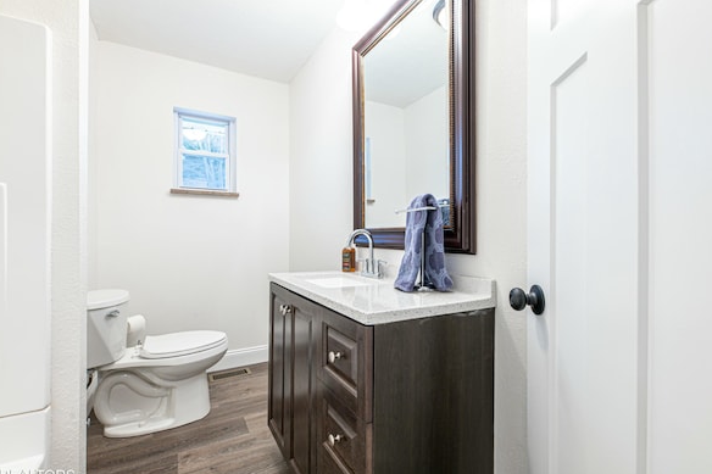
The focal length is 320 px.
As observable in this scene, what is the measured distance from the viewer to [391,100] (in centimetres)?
160

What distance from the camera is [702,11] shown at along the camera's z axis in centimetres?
43

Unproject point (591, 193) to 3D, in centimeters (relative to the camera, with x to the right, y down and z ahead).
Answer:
(46, -9, 63)

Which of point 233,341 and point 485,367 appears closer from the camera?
point 485,367

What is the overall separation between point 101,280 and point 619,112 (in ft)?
9.45

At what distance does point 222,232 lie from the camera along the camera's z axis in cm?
269

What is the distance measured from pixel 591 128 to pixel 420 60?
3.20 ft

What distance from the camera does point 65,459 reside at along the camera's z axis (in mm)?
1040

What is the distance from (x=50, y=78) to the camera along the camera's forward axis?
1.01m

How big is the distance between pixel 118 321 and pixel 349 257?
1.36m

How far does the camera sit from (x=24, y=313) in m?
0.95

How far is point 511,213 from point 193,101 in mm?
2592

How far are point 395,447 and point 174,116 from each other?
2768 millimetres

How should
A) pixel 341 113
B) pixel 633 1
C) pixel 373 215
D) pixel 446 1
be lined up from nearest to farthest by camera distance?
pixel 633 1
pixel 446 1
pixel 373 215
pixel 341 113

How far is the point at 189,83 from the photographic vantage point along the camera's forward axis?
256 cm

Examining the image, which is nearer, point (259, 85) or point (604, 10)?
point (604, 10)

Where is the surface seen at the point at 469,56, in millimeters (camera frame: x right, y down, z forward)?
(405, -641, 1143)

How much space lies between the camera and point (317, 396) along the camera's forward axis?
1105 millimetres

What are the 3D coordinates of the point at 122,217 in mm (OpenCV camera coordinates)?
(-1708, -143, 2334)

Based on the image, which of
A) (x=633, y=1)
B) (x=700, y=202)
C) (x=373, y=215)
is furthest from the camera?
(x=373, y=215)

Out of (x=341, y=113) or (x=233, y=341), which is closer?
(x=341, y=113)

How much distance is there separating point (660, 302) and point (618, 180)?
211 millimetres

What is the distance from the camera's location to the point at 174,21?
6.92ft
